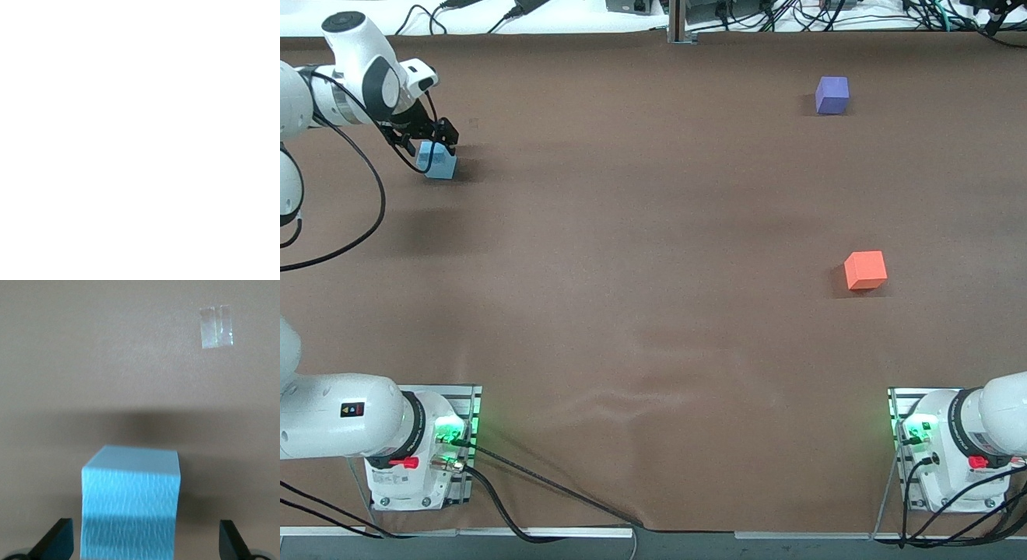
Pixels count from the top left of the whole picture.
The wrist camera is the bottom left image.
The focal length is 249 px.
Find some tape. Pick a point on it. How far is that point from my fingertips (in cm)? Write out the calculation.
Where the fingertips would meet: at (147, 524), depth: about 16.4 cm
Tape: at (216, 327), depth: about 18.9 cm
Ahead = object depth - fingertip depth = 18.9 - 16.4 = 2.5 cm
Right of the fingertips: about 5.1 cm
Down from the fingertips: about -14.1 cm
Straight-line distance = sqrt(ahead^2 + right^2 + down^2) = sqrt(2.5^2 + 5.1^2 + (-14.1)^2) = 15.2 cm
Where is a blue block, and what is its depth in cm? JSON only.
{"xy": [130, 512], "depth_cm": 14.5}
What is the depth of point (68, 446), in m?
0.206
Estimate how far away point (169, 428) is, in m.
0.204
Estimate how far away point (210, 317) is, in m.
0.188
